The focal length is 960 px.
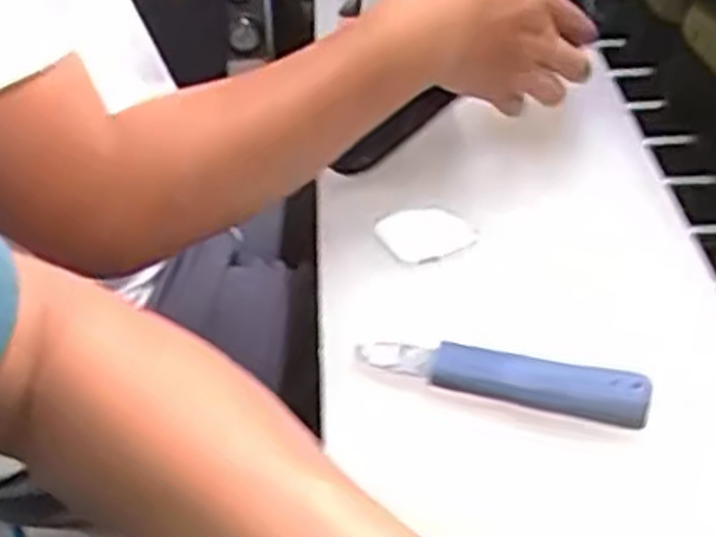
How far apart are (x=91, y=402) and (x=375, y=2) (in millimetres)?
477

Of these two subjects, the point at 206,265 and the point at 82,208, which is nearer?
the point at 82,208

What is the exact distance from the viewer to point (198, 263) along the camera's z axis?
0.813 meters

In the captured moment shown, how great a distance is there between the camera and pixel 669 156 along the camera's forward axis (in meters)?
0.823

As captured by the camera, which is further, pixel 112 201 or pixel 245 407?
pixel 112 201

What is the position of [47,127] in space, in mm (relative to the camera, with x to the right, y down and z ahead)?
(-175, -79, 542)

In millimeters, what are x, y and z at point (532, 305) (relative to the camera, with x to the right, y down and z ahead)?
(157, 33, 855)

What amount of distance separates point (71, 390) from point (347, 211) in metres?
0.323

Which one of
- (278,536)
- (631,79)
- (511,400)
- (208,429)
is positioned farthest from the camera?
(631,79)

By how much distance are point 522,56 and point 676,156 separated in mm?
217

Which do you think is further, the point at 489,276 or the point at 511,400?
the point at 489,276

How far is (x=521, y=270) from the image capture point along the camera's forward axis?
2.713 feet

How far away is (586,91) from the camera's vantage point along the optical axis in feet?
2.324

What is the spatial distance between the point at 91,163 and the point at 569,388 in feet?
0.947

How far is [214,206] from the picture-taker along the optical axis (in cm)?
51.6

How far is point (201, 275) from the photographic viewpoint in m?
0.801

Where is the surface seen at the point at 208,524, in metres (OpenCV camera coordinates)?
(-0.052, 0.089, 0.330)

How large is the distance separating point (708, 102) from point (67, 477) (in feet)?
1.968

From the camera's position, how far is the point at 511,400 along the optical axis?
50.1 cm

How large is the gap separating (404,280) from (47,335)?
1.516 feet

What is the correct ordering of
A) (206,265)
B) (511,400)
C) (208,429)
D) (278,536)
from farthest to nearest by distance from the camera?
(206,265) > (511,400) > (208,429) > (278,536)

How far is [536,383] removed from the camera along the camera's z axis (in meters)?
0.499

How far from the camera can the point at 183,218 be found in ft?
1.715
